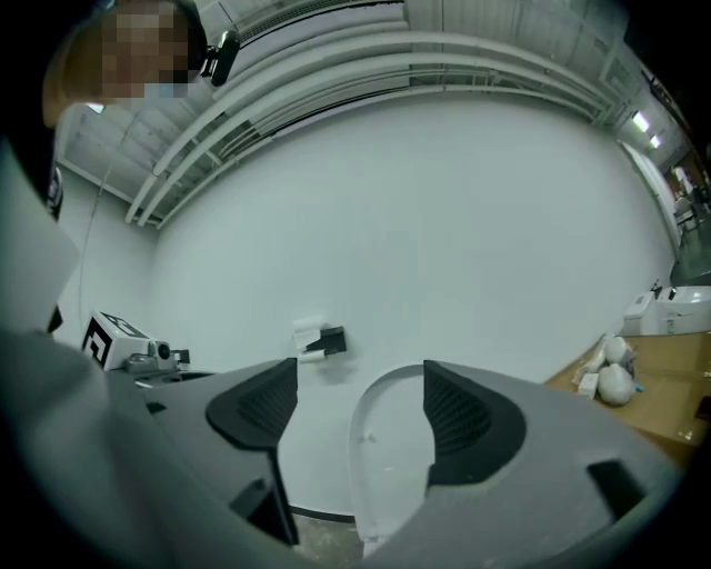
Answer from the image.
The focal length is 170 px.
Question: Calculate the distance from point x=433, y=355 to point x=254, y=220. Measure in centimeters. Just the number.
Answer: 112.2

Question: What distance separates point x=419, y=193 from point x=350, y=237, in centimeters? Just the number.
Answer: 37.8

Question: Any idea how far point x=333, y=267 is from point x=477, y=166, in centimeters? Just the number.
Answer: 91.1

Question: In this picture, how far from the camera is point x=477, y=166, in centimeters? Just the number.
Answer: 67.2

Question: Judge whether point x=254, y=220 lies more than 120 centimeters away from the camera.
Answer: nope

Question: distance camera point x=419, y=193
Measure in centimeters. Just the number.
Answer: 69.7

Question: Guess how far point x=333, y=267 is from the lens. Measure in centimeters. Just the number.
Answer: 69.8

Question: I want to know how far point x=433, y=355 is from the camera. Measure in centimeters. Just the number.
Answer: 54.9

